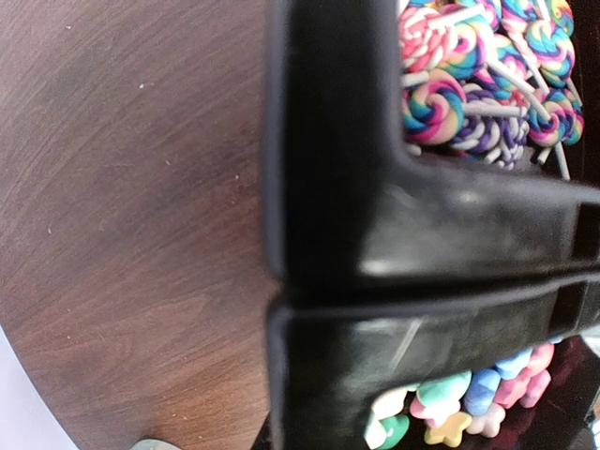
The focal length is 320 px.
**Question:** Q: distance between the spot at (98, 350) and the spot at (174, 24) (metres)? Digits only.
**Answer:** 0.238

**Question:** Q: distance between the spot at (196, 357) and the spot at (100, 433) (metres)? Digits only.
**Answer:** 0.162

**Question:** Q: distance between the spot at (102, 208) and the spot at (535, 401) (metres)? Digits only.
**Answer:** 0.284

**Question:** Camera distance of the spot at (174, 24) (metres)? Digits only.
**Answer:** 0.159

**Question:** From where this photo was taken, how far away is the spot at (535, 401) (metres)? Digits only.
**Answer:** 0.121

